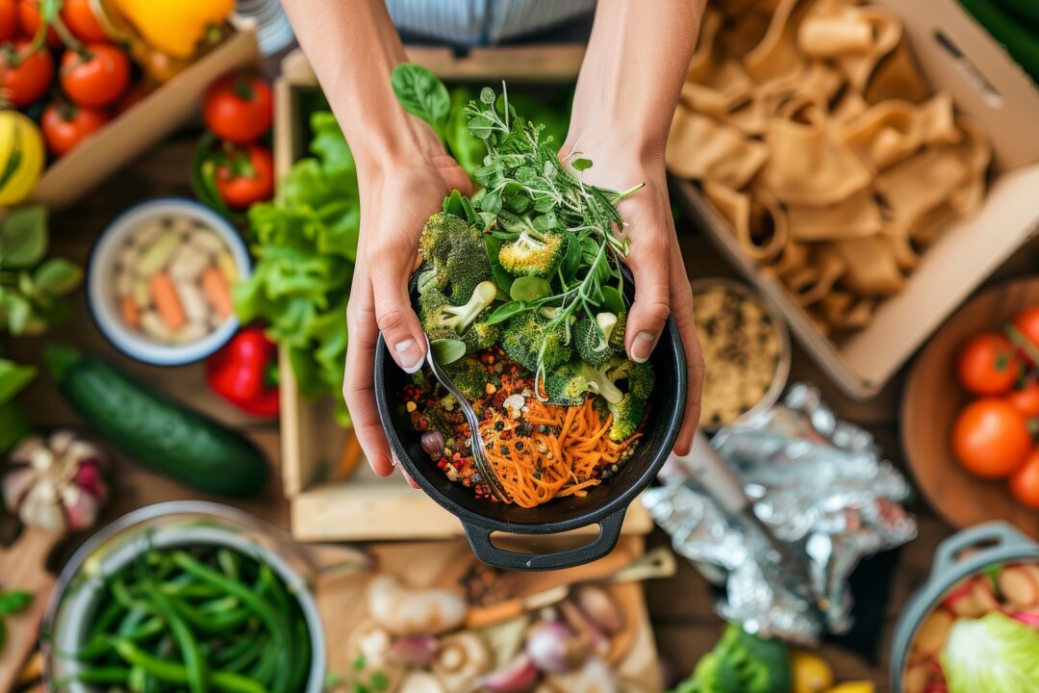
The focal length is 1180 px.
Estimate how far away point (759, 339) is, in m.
0.944
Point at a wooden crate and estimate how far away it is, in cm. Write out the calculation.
Pixel: (316, 420)
Endpoints: (345, 536), (428, 50)
Span in the image = √((428 - 345)² + (536 - 50)²) = 493 px
Physical span ≈ 37.5 cm
Distance = focal length · physical span / span in the image = 1180 · 37.5 / 493 = 89.8 cm
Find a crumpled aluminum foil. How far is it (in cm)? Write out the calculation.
Pixel: (797, 507)
Endpoints: (712, 582), (872, 441)
Span in the image = √((872 - 712)² + (582 - 441)²) = 213 px
Physical span ≈ 17.0 cm
Distance = focal length · physical span / span in the image = 1180 · 17.0 / 213 = 94.2 cm
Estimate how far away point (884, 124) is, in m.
0.931
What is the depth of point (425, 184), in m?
0.666
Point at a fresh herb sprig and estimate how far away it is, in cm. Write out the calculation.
Pixel: (545, 210)
Endpoints: (488, 88), (594, 318)
Span in the image = √((594 - 488)² + (318 - 88)²) = 253 px
Physical span ≈ 13.5 cm
Distance = focal length · physical span / span in the image = 1180 · 13.5 / 253 = 63.0 cm
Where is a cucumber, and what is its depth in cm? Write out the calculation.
Pixel: (158, 428)
Endpoints: (43, 357), (262, 488)
Span in the image = √((262 - 43)² + (488 - 357)²) = 255 px
Physical span ≈ 20.2 cm
Distance = focal length · physical span / span in the image = 1180 · 20.2 / 255 = 93.5 cm
